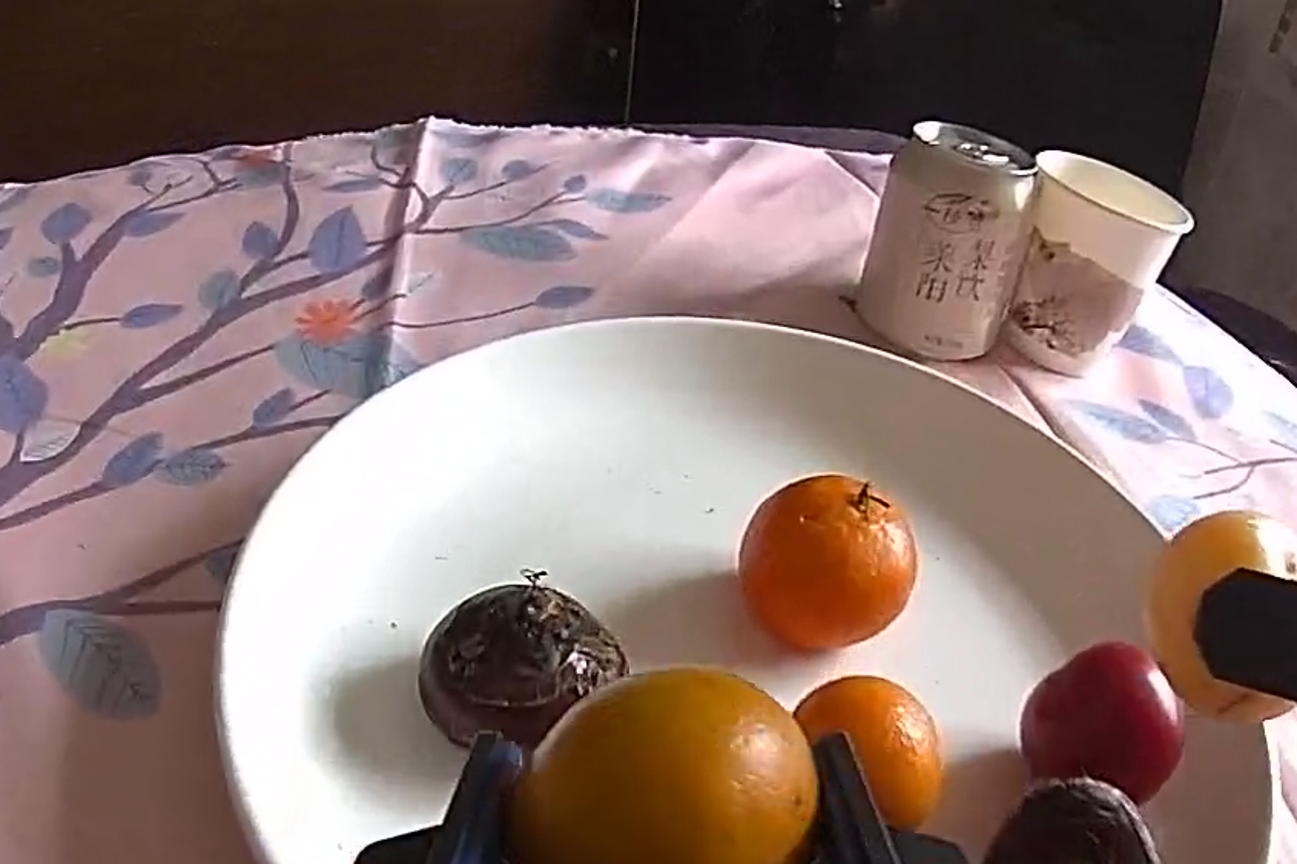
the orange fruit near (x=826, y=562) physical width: 4.5 cm
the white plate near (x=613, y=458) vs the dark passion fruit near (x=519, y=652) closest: the dark passion fruit
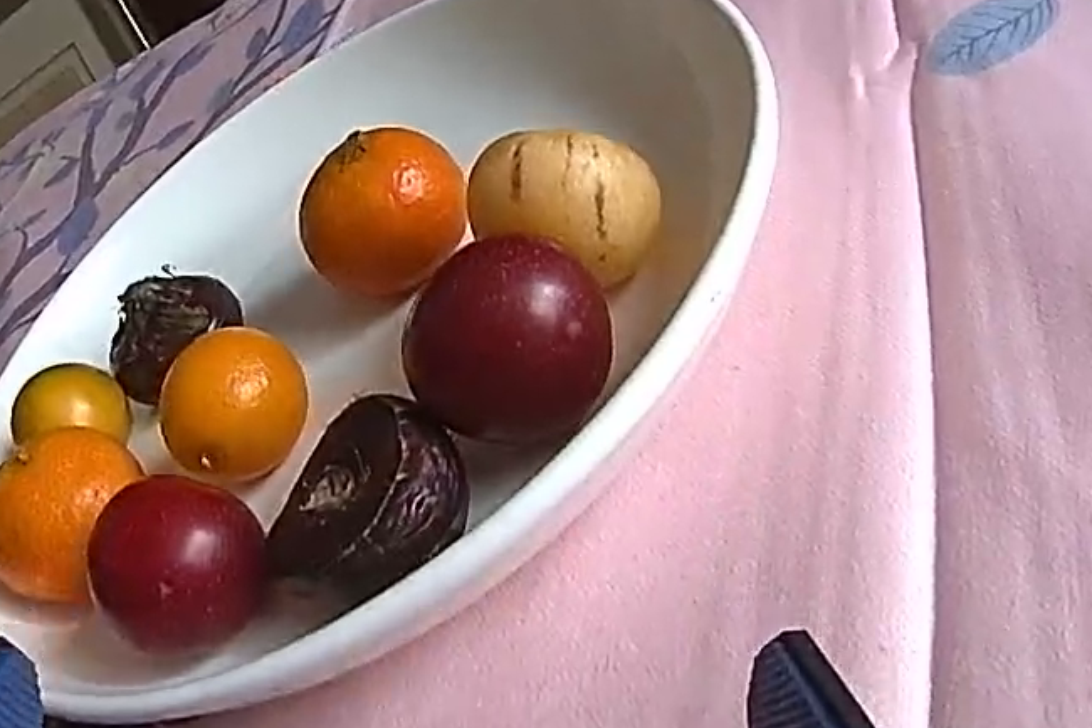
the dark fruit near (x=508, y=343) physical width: 3.9 cm
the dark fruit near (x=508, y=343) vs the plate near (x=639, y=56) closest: the dark fruit
